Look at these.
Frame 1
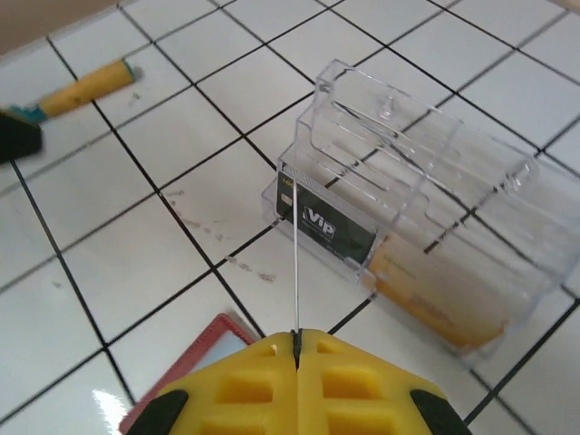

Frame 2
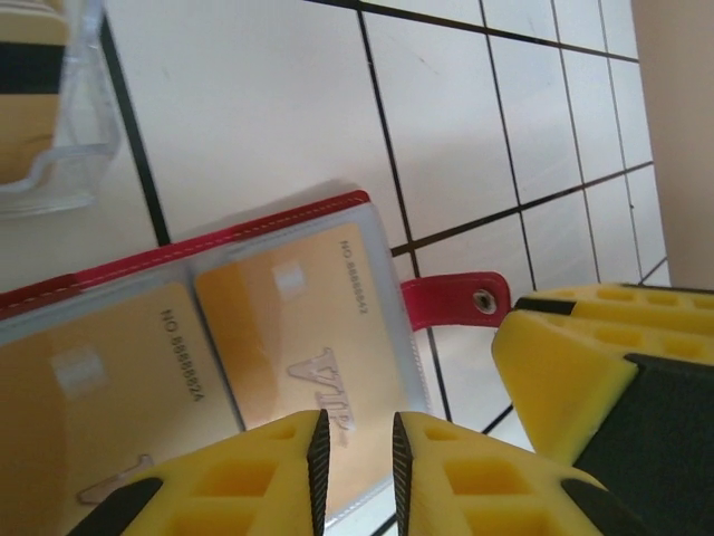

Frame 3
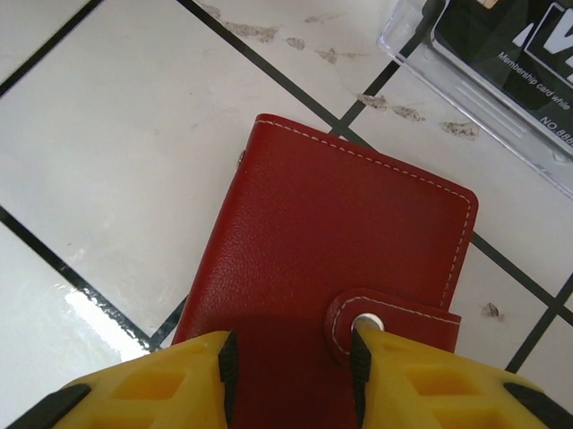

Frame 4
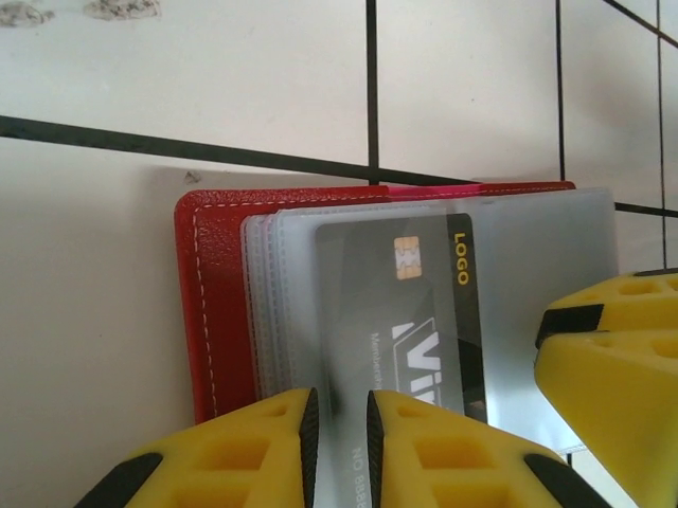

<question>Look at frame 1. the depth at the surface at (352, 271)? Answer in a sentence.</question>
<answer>I'd say 268 mm.</answer>
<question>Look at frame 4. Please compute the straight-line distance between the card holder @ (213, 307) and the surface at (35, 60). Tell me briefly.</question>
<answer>Straight line: 58 mm.</answer>
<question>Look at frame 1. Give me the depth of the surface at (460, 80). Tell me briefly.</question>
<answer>Roughly 376 mm.</answer>
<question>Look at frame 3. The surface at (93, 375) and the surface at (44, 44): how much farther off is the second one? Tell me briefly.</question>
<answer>About 60 mm further away.</answer>
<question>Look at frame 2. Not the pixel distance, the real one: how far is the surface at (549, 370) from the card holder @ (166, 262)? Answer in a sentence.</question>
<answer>It's about 101 mm.</answer>
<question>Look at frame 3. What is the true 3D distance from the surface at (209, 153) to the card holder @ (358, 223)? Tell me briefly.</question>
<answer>Somewhere around 58 mm.</answer>
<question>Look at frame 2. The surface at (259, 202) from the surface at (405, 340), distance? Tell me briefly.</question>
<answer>Just about 69 mm.</answer>
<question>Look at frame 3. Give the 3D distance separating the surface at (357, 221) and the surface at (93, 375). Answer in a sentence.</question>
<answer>The distance is about 78 mm.</answer>
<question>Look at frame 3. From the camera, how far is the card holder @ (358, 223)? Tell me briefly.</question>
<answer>108 mm or so.</answer>
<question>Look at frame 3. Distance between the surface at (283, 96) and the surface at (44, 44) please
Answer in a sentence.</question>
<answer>I get 89 mm.</answer>
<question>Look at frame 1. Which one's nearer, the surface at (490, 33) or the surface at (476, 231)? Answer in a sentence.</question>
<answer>That would be the surface at (476, 231).</answer>
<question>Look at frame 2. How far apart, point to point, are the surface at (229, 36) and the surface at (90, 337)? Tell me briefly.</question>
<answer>Best guess: 99 mm.</answer>
